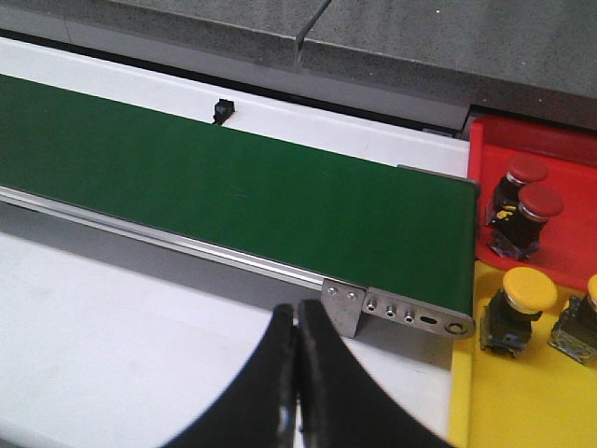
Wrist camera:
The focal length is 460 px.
Assess if pixel (17, 269) is at a larger distance from the camera than pixel (412, 388). Reply YES or NO.

YES.

Checking: how far is pixel (58, 292) from pixel (412, 388), in cm? A rough figure will do. Use a full sentence.

Measured in 3D, the distance from pixel (58, 292) to pixel (412, 388) is 31 centimetres.

Estimate, in the real 3D scene, the distance from pixel (17, 269) to pixel (76, 208). I need it in cm. A rough figure will do. Tell me briefly.

Going straight from pixel (17, 269) to pixel (76, 208) covers 10 centimetres.

farther from camera: pixel (189, 15) or pixel (260, 203)? Use a full sentence.

Comparing pixel (260, 203) and pixel (189, 15), the more distant object is pixel (189, 15).

What's the range from the camera to pixel (219, 111), in cm? A rough figure will do. Tell me briefly.

Judging by eye, pixel (219, 111) is 60 centimetres from the camera.

